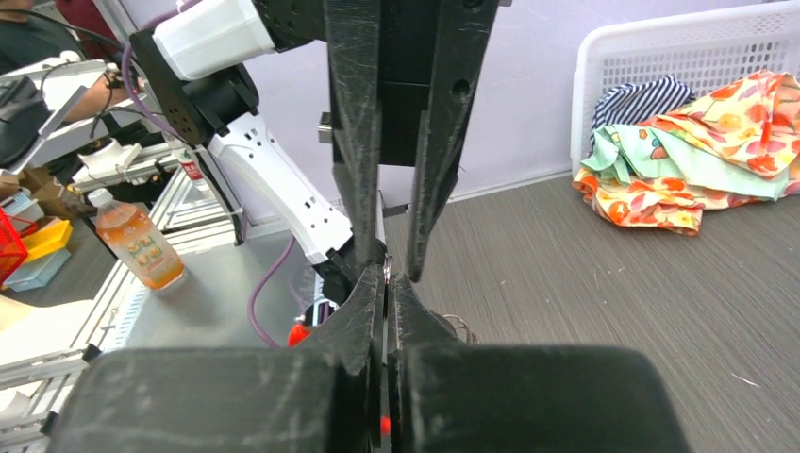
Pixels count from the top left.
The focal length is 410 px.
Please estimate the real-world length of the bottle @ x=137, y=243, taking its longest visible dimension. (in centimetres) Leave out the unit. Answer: 20.4
